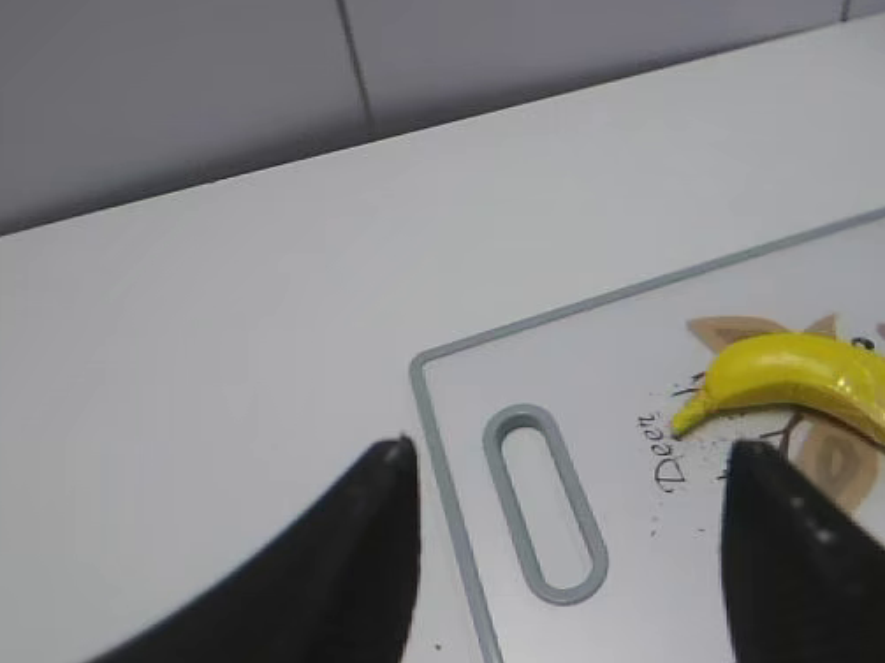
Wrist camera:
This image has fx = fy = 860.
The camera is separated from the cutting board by 16.5 inches.
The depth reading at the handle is 18.2 inches.
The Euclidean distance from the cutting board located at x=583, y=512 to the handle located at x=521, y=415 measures 2.7 inches.
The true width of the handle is 1.6 inches.
